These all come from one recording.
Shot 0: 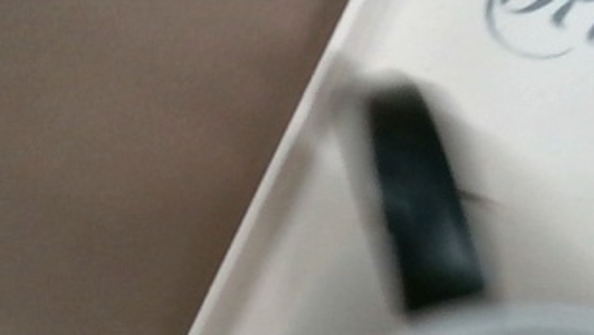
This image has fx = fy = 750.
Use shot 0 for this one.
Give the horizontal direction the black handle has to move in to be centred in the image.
Left.
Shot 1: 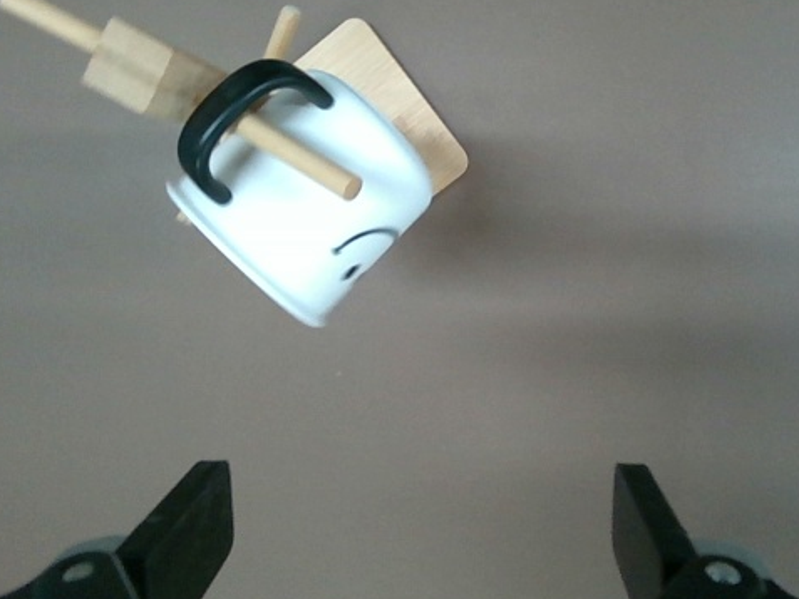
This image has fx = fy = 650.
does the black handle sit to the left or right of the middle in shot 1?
Left.
